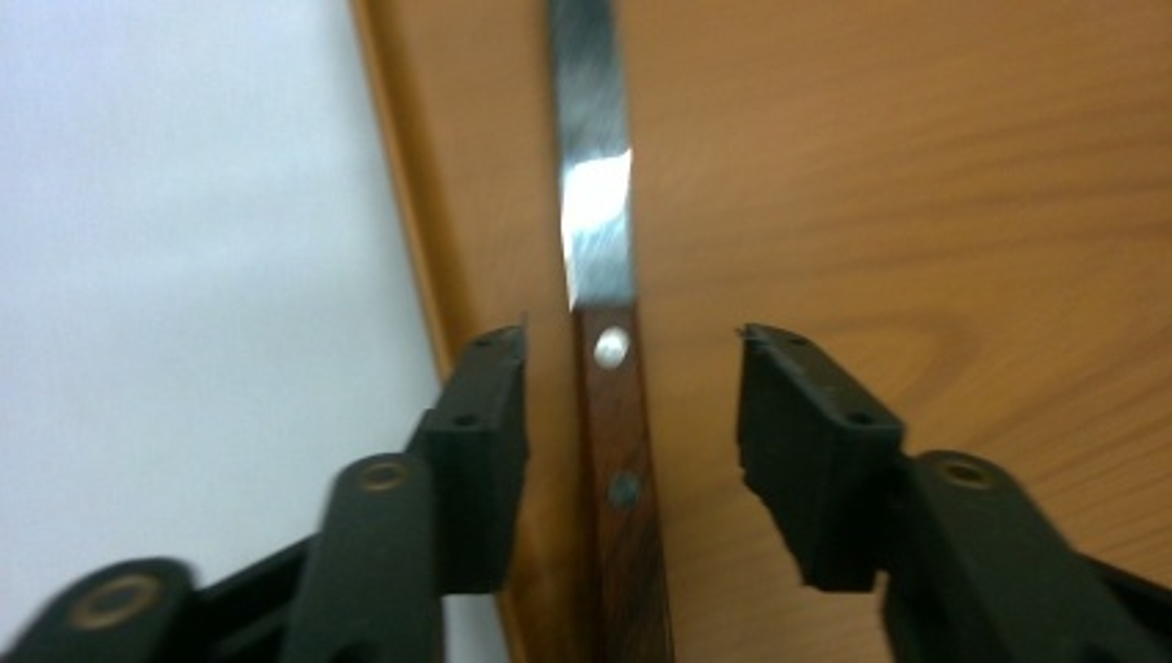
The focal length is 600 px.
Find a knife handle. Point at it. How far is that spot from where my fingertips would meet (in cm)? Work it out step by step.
Where the fingertips would meet: at (637, 371), depth ≈ 11.4 cm
Knife handle: at (617, 446), depth ≈ 12.0 cm
Forward = object depth - fingertip depth = 12.0 - 11.4 = 0.6 cm
Right of the fingertips ≈ -0.3 cm
Down from the fingertips ≈ 1.5 cm
Distance = sqrt(forward^2 + right^2 + down^2) = sqrt(0.6^2 + (-0.3)^2 + 1.5^2) = 1.6 cm
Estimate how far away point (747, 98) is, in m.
0.14
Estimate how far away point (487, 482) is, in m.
0.07
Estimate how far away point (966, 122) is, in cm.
15.2
